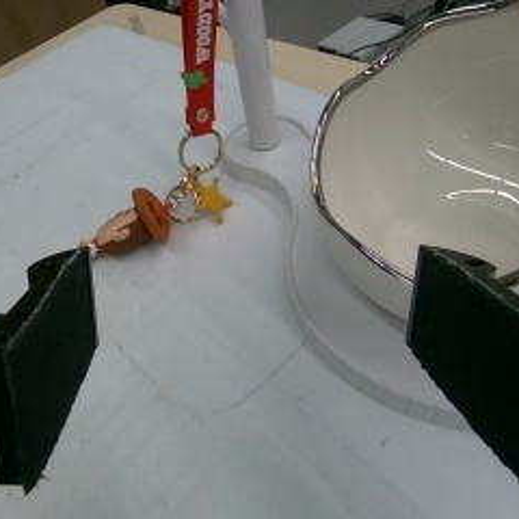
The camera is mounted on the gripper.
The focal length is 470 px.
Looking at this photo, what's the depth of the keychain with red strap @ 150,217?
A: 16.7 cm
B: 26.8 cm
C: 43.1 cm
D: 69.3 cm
B
